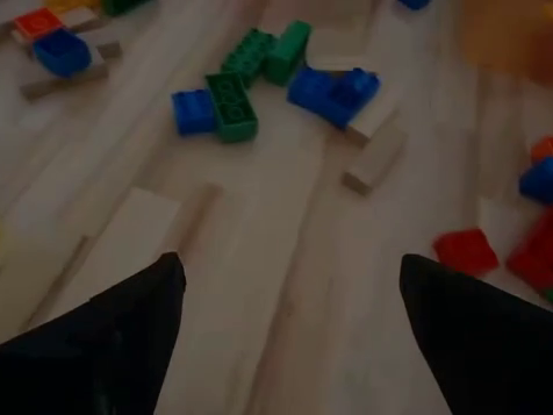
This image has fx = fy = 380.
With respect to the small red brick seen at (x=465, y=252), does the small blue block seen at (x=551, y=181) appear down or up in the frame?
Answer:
Up.
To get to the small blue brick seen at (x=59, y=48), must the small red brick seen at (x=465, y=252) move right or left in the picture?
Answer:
Left.
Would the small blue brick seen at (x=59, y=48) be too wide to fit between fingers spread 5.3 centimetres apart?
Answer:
No.
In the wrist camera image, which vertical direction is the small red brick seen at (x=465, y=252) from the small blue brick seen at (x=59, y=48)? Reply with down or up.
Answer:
Down.
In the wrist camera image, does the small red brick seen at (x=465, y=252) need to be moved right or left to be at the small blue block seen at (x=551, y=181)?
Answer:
Right.
